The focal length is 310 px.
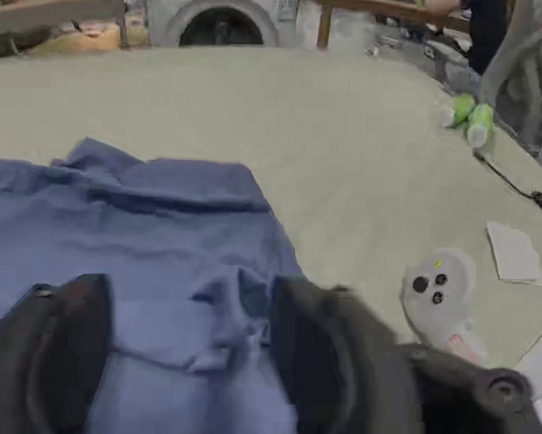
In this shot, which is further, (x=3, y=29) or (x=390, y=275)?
(x=3, y=29)

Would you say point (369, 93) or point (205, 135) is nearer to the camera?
point (205, 135)

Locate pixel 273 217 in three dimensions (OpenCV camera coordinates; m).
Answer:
(0.003, 0.001, 0.305)

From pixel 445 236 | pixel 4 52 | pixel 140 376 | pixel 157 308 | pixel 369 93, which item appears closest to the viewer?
pixel 140 376

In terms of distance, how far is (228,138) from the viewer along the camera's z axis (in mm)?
424

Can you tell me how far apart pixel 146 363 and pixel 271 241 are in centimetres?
14.6

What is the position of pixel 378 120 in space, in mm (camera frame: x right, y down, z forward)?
(199, -161, 527)

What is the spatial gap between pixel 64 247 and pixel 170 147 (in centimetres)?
20.6

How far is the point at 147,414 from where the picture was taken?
16.6cm

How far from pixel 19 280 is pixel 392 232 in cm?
36.2

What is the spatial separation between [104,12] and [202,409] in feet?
3.933

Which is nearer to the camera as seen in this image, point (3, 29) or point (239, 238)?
point (239, 238)

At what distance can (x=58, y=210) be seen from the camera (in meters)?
0.253

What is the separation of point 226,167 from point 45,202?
0.196 metres

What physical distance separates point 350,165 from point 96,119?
0.394 meters

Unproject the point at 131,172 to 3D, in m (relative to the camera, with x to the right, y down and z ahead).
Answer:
(-0.141, -0.042, 0.289)

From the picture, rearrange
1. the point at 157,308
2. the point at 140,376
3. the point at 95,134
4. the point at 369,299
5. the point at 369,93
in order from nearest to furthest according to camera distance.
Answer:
the point at 140,376 → the point at 157,308 → the point at 369,299 → the point at 95,134 → the point at 369,93

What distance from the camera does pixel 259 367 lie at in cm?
20.0

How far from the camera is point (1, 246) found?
21.4 cm

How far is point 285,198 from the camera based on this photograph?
347 mm

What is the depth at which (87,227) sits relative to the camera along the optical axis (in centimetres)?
25.2

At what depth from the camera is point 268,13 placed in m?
1.005

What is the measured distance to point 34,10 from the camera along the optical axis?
26.14 inches
